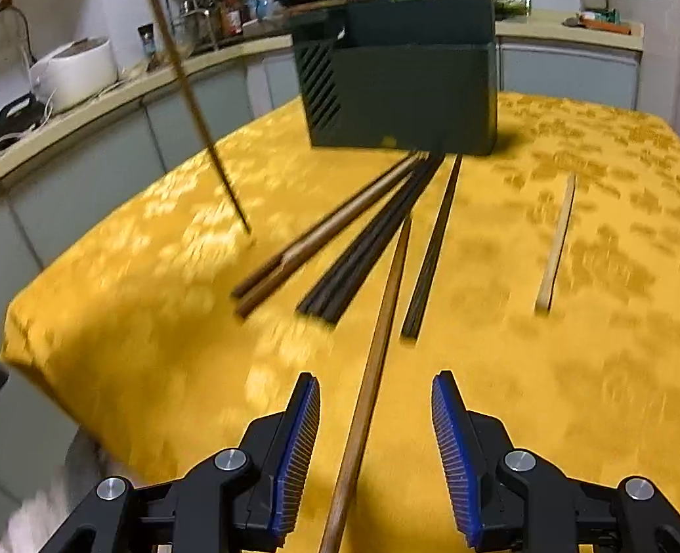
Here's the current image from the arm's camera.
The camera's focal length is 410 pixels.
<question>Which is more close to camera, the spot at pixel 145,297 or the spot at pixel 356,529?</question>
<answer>The spot at pixel 356,529.</answer>
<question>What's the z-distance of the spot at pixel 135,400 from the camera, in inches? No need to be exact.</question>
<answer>8 inches.</answer>
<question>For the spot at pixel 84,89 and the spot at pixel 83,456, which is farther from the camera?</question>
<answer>The spot at pixel 84,89.</answer>
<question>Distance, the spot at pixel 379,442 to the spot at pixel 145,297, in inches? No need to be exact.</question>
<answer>8 inches.</answer>
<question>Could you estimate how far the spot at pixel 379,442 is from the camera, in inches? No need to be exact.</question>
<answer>6 inches.</answer>
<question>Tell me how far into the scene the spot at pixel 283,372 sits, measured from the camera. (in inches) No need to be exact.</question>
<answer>8 inches.</answer>
